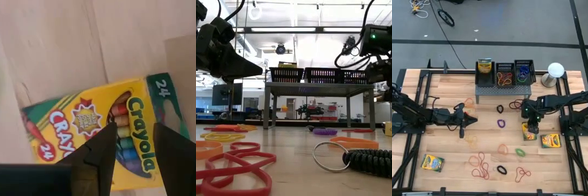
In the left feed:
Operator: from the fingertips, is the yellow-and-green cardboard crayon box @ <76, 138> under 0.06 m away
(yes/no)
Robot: yes
